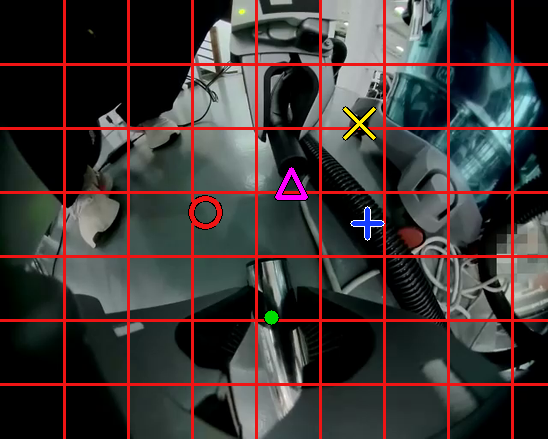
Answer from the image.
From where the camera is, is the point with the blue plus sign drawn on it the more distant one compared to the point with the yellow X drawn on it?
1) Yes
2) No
2
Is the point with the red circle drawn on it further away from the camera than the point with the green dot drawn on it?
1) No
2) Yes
2
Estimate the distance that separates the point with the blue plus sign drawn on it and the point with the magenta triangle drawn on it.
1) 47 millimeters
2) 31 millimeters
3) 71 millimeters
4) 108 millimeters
4
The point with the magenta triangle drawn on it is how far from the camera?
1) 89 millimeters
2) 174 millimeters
2
